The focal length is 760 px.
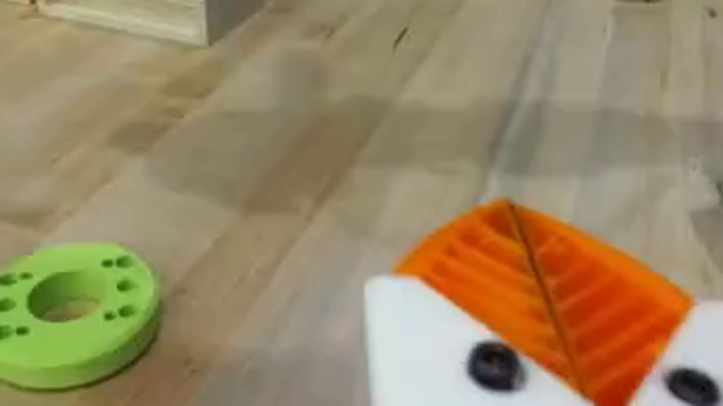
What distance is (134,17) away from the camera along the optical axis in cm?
67.9

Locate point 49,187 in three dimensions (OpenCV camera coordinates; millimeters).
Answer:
(-201, -10, 480)

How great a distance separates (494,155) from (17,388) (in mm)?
334

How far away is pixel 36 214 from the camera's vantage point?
457mm

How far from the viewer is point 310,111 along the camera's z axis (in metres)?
0.574

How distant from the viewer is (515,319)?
0.440ft

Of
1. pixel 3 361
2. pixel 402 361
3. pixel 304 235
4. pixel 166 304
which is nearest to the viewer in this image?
pixel 402 361

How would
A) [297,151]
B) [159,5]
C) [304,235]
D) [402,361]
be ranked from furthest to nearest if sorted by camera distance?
[159,5]
[297,151]
[304,235]
[402,361]

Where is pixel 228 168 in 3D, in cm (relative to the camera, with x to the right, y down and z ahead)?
(-9.0, -2.3, 50.8)

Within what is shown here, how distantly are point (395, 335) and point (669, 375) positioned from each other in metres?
0.041

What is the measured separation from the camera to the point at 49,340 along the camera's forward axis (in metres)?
0.347

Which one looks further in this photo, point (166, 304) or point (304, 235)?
point (304, 235)

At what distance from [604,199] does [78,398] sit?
0.337 m

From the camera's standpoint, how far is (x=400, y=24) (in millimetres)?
720

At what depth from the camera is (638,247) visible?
0.459m

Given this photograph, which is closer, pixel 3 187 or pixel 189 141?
pixel 3 187

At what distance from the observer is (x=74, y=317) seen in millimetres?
385

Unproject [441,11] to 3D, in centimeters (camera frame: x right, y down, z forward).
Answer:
(7.9, -18.9, 74.8)

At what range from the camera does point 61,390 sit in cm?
35.1

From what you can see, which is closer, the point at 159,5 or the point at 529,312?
the point at 529,312

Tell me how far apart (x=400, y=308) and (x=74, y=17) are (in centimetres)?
65.8

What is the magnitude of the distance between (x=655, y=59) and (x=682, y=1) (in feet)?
0.528

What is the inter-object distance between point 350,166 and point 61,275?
0.204m
